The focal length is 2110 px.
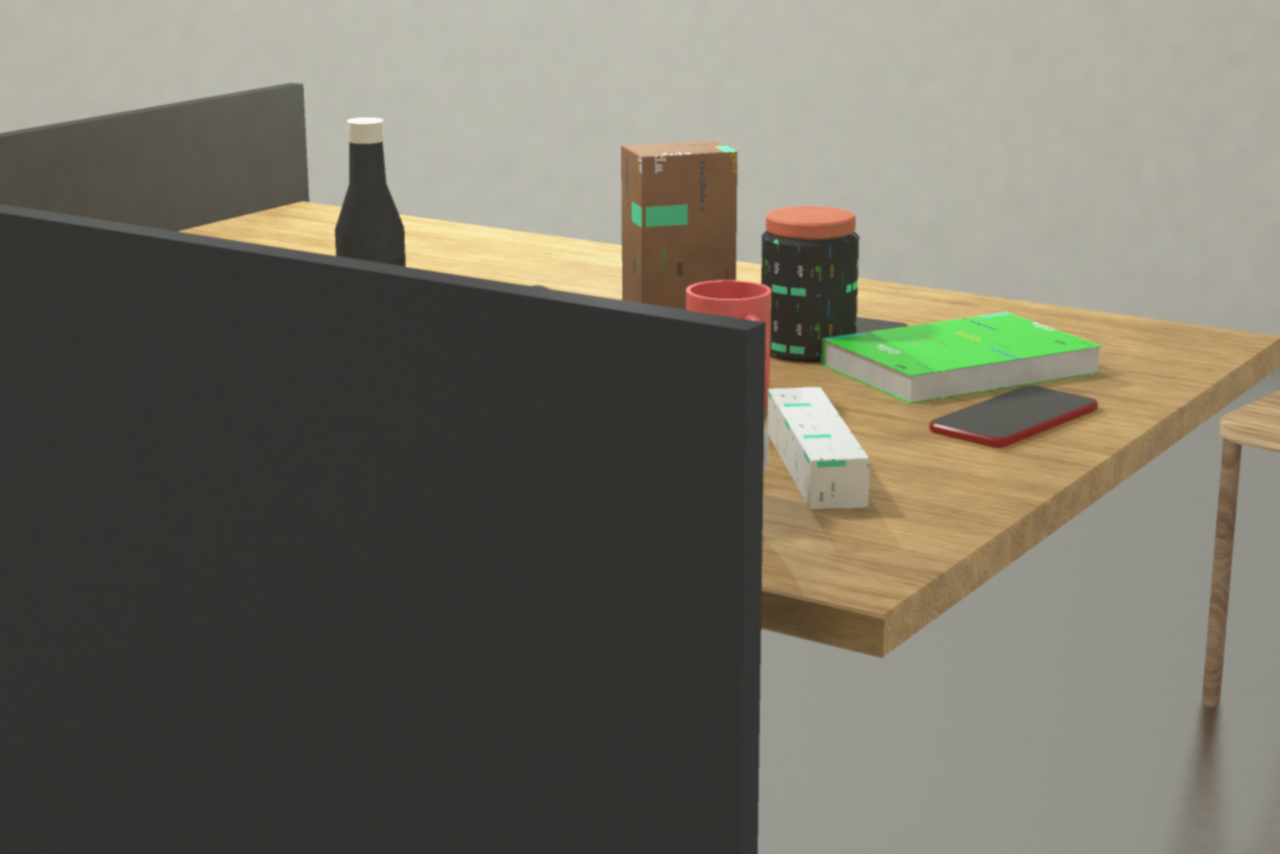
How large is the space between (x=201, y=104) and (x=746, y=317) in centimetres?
99.5

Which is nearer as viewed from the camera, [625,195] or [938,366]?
[938,366]

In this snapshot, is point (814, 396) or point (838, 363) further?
point (838, 363)

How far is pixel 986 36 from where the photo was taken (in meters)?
4.904

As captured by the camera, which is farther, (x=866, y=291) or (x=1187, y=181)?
(x=1187, y=181)

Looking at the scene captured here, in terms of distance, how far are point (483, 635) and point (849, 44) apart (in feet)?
12.513

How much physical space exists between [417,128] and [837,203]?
1007 mm

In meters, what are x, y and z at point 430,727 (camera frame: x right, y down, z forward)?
(-0.130, 0.187, 1.309)

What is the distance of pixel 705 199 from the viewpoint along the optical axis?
199.1 centimetres

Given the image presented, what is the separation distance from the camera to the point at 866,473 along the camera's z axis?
1.523m

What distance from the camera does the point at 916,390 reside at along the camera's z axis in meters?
1.785

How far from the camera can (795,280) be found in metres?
1.884

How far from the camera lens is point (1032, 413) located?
1728mm

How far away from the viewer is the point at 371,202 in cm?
178.4

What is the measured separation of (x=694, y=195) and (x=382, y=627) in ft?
2.584

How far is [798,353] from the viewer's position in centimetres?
190.2

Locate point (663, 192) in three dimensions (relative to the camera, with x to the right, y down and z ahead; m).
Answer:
(0.022, -0.220, 1.977)
